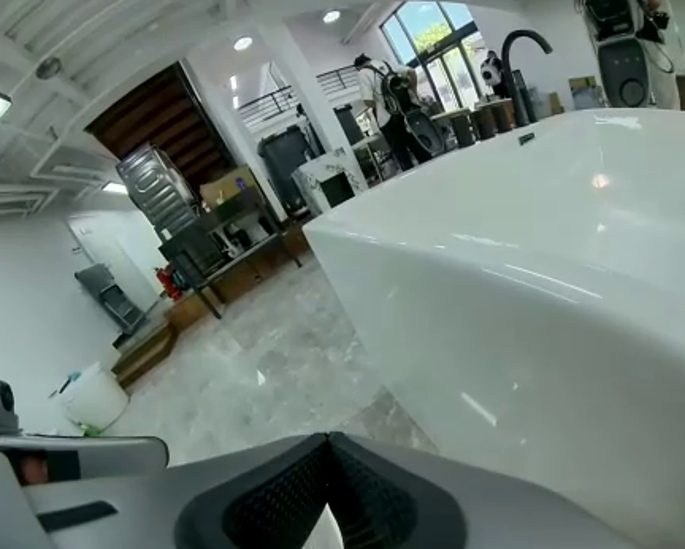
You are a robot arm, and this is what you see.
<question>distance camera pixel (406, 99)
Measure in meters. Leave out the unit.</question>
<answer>1.976</answer>
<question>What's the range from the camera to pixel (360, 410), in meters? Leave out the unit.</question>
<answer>0.669</answer>
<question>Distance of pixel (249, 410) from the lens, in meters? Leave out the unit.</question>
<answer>0.862</answer>
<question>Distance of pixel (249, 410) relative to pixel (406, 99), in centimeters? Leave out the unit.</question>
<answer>262.6</answer>
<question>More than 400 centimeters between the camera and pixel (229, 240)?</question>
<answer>No</answer>
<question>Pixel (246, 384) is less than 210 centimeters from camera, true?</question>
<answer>Yes</answer>
